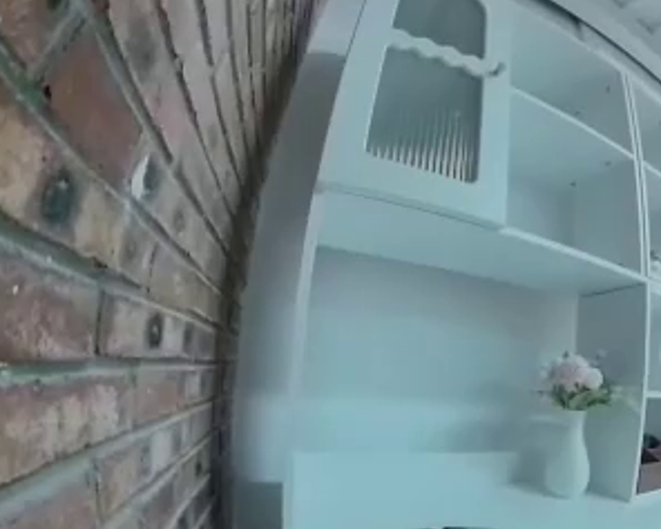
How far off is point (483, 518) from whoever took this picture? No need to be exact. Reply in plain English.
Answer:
From the lens, point (483, 518) is about 42 centimetres away.
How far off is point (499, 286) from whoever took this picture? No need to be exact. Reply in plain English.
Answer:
From the lens, point (499, 286) is about 82 centimetres away.
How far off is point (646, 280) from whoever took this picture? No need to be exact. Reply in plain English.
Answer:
From the lens, point (646, 280) is about 53 centimetres away.
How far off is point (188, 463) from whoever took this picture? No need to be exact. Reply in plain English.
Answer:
From the lens, point (188, 463) is about 41 centimetres away.
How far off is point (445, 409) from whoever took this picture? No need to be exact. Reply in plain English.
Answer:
From the lens, point (445, 409) is about 73 centimetres away.
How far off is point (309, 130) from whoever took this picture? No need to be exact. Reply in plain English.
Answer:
From the lens, point (309, 130) is about 90 centimetres away.
